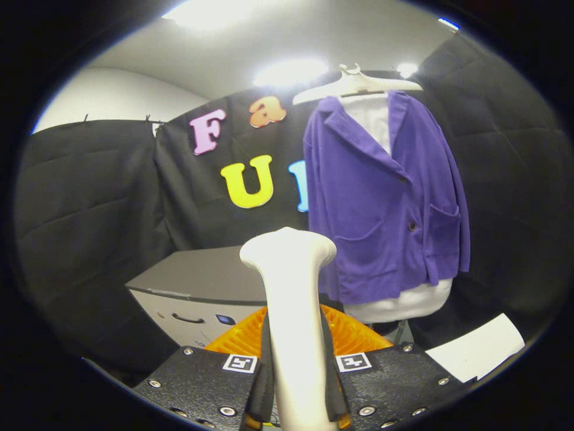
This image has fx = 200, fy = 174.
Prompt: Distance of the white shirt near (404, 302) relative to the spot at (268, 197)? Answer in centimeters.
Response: My estimate is 90.8 centimeters.

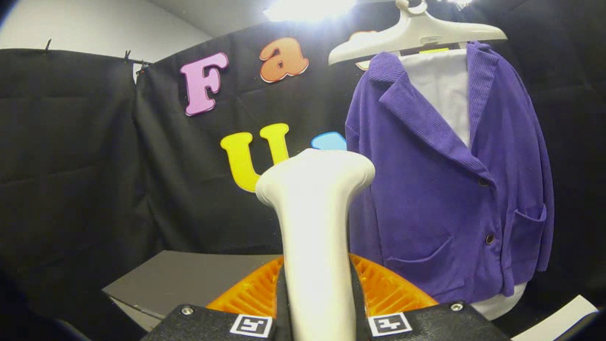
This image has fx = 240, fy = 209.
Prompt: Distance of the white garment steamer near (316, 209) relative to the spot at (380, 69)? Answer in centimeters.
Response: My estimate is 31.5 centimeters.

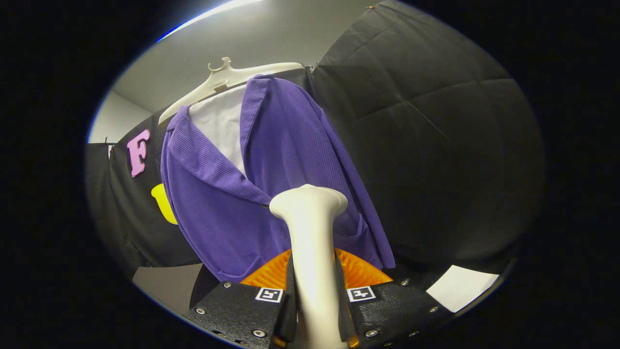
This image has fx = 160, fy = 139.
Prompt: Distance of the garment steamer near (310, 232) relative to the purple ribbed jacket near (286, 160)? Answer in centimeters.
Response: My estimate is 15.8 centimeters.

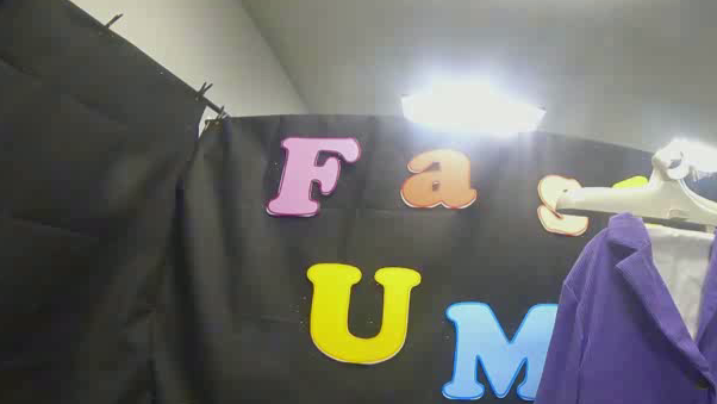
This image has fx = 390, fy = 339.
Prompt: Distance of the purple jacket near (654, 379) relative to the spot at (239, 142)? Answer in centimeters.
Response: My estimate is 129.1 centimeters.

